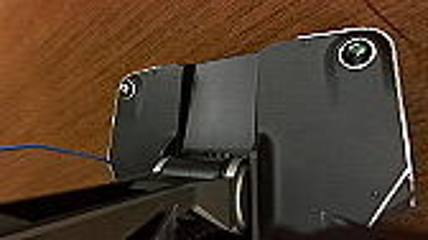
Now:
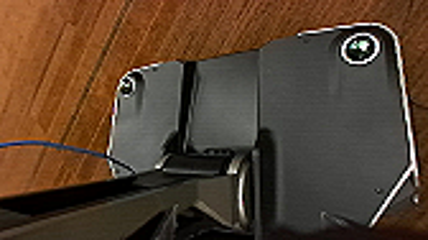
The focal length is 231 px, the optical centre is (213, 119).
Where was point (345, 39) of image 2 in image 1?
moved
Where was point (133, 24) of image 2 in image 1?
out of view
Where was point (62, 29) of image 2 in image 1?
out of view
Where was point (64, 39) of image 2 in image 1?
out of view
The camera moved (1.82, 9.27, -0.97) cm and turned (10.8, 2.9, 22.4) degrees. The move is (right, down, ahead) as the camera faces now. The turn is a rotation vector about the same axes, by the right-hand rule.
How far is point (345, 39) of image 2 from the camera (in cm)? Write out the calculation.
Match in image 1: it moved, so can't triangulate
Depth by eye ≈ 39.7 cm
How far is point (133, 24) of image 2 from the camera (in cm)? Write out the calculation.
Match in image 1: out of view, so can't triangulate
Depth by eye ≈ 99.1 cm
